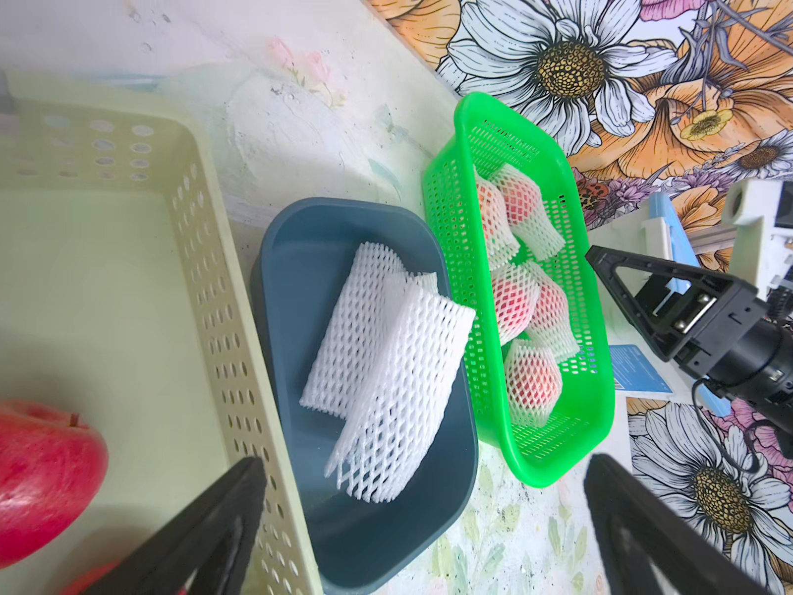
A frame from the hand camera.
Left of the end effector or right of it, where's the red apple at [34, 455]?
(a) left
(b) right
(a) left
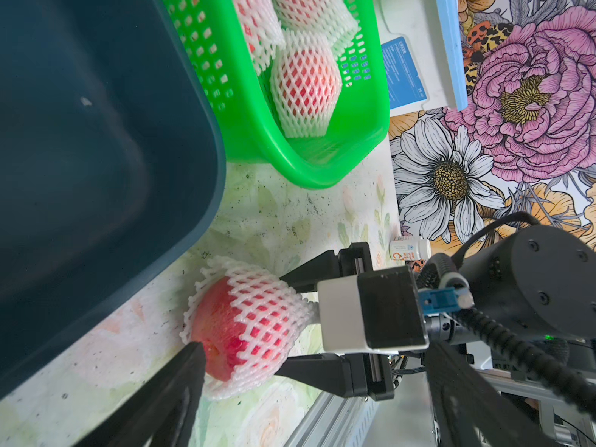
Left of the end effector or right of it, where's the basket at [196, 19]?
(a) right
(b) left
(b) left
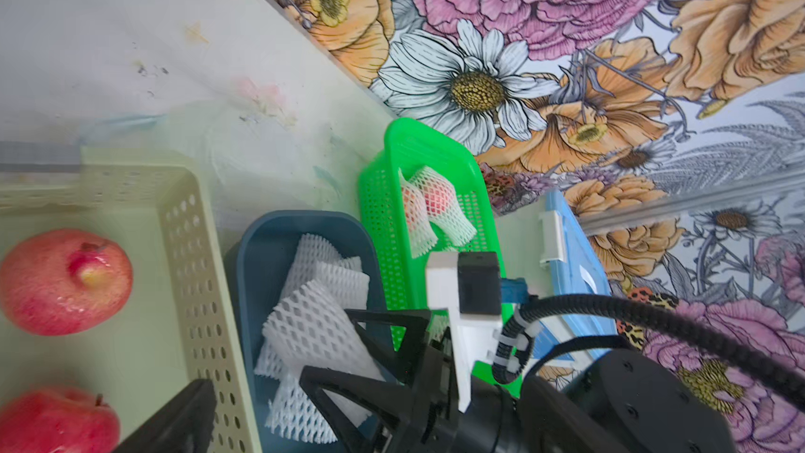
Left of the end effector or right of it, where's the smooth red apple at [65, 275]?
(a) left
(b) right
(a) left
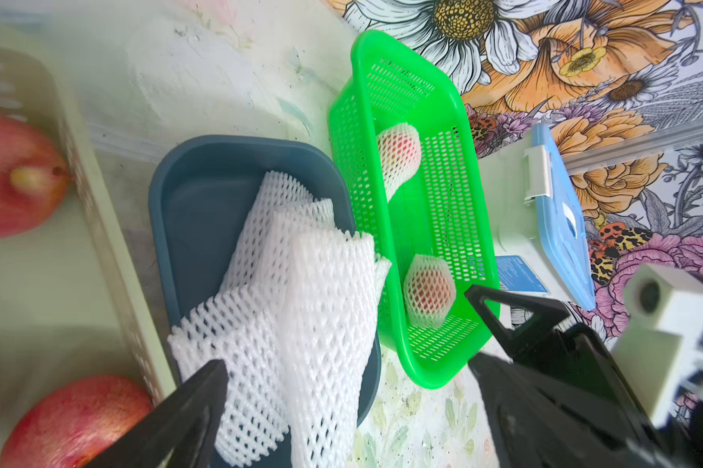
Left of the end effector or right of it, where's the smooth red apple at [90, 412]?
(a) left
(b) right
(a) left
